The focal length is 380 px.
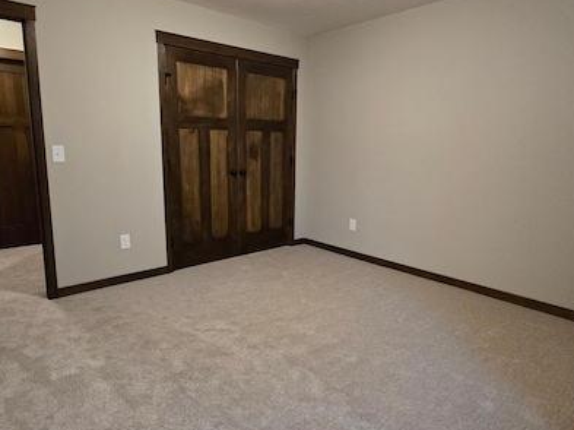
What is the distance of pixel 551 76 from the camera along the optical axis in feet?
8.87

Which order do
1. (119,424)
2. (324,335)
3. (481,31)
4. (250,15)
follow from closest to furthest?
1. (119,424)
2. (324,335)
3. (481,31)
4. (250,15)

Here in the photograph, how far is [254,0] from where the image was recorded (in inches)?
131

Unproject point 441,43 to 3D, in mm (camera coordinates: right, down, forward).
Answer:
(1317, -1454, 3261)

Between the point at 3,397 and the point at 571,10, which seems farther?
the point at 571,10

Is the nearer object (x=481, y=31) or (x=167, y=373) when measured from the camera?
(x=167, y=373)

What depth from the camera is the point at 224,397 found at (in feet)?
6.16

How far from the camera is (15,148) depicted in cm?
436

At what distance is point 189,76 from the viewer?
3.60 m

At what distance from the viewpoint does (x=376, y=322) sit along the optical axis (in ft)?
8.81

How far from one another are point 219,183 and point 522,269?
2834 millimetres

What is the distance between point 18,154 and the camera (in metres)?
4.38

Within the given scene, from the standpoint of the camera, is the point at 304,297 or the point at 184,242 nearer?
the point at 304,297

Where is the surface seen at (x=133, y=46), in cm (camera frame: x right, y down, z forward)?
(-126, -139, 320)

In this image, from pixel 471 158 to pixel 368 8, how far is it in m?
1.62

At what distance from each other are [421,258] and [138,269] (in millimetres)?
2624

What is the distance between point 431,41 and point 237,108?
6.31 feet

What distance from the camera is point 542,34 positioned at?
8.91ft

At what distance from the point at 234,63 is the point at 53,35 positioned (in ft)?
5.23

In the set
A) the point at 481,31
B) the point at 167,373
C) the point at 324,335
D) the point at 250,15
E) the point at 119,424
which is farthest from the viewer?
the point at 250,15

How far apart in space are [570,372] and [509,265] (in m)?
1.09

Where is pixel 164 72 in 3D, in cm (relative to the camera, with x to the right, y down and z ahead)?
(-108, -125, 340)

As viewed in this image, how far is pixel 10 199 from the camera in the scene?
14.4ft
